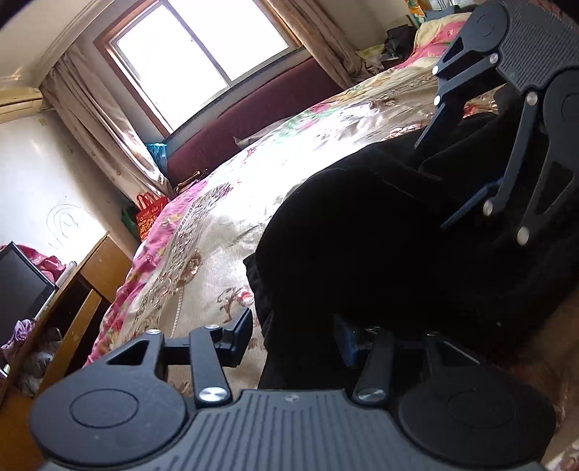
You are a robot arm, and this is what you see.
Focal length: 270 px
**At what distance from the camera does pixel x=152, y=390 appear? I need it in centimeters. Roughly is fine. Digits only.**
6

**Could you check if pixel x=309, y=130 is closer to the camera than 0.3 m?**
No.

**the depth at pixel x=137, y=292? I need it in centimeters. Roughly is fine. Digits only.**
58

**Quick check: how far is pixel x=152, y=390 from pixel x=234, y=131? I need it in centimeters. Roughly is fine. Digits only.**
219

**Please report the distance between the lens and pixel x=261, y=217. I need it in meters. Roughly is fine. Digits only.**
0.42

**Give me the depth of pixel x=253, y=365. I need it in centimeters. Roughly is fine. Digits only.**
21

